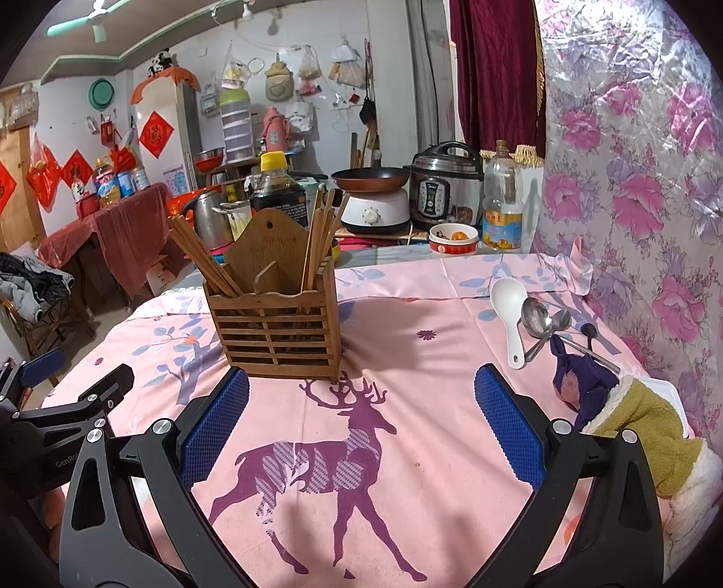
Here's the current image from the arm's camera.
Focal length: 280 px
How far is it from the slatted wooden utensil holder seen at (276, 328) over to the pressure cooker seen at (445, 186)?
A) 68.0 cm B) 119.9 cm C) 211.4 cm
A)
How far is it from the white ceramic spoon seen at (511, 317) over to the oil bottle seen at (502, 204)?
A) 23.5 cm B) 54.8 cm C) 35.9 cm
C)
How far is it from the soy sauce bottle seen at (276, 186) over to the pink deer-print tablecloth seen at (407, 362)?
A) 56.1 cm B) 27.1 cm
B)
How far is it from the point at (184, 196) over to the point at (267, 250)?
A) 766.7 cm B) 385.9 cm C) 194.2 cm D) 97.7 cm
C)
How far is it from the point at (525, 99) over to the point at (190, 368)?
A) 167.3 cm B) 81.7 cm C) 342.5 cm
B)
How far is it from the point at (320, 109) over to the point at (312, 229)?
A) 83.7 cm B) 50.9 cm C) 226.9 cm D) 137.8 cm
C)
